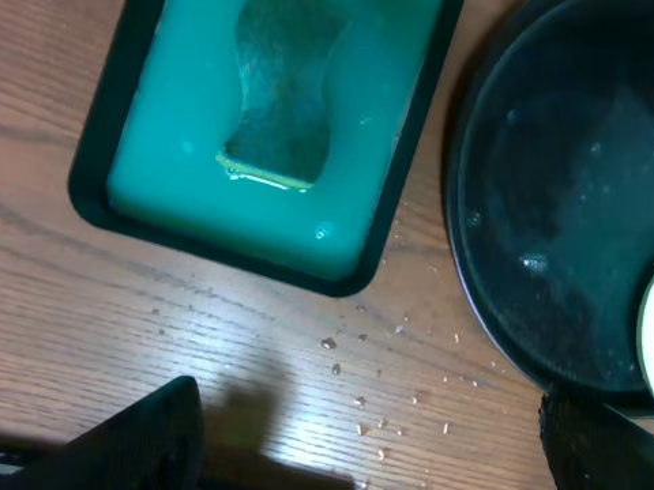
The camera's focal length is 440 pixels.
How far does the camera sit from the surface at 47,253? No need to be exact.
Approx. 30 cm.
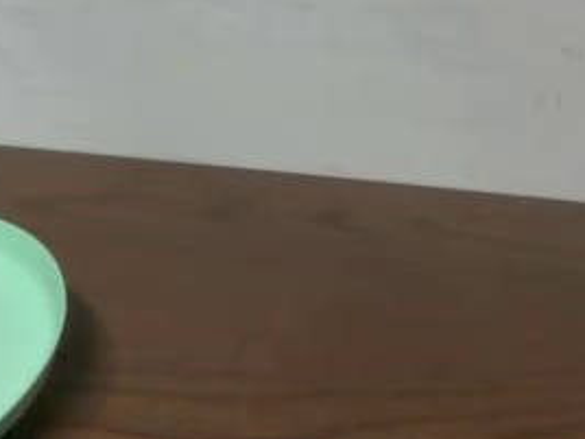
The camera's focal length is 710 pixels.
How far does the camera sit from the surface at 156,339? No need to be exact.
Approx. 38 cm.
